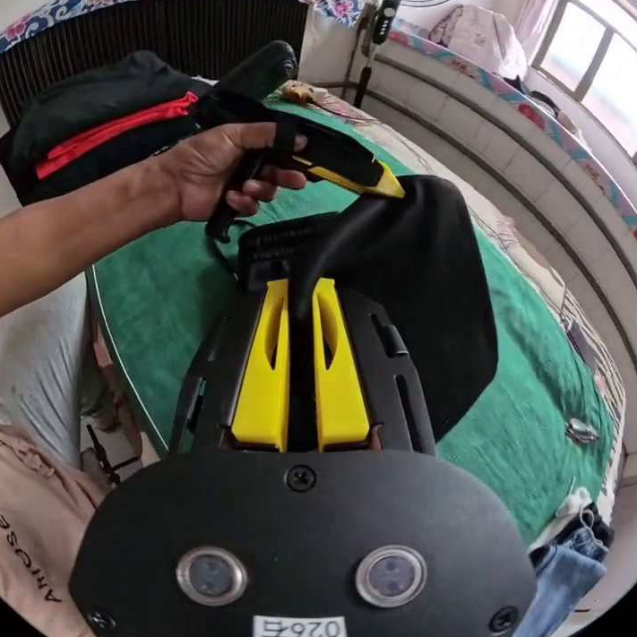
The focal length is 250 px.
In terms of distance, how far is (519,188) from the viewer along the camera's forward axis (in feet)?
2.965

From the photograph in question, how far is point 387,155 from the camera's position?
0.575 m

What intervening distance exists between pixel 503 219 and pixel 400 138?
430 mm

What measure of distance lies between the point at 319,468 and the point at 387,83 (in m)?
1.685

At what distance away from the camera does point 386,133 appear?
26.52 inches

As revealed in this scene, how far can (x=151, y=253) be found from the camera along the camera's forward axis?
1.101 feet

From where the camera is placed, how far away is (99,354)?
0.286 metres

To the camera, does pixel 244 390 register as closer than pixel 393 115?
Yes

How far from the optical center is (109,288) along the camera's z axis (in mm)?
298

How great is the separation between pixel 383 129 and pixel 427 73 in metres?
0.691

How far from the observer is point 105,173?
0.311m

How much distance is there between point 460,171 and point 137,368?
4.970 ft

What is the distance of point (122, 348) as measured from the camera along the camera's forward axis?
0.275 meters

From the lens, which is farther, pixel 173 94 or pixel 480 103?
pixel 480 103

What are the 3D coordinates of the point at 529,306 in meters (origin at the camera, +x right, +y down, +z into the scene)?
(0.474, -0.011, 0.453)

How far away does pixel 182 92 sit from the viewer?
30.9 cm

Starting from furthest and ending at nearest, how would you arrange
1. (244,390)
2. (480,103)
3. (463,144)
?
1. (463,144)
2. (480,103)
3. (244,390)

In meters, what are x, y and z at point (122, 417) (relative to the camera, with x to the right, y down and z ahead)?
(-0.263, 0.144, 0.269)

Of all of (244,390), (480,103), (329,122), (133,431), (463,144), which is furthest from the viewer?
(463,144)

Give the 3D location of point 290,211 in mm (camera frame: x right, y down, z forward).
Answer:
(-49, -189, 419)

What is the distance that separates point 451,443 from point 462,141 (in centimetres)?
136.9

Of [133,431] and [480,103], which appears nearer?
[133,431]

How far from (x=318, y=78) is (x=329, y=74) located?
0.302 ft
